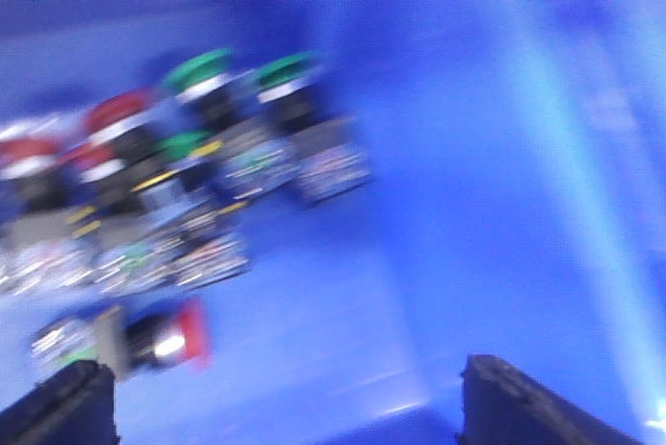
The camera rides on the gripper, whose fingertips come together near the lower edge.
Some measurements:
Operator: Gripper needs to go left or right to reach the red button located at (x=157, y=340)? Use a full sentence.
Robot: To center on the red button located at (x=157, y=340), the arm must translate left.
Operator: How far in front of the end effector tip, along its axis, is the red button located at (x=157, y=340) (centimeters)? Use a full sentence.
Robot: Looking down the gripper's axis, the fingertips are behind the red button located at (x=157, y=340) by 16.1 centimetres.
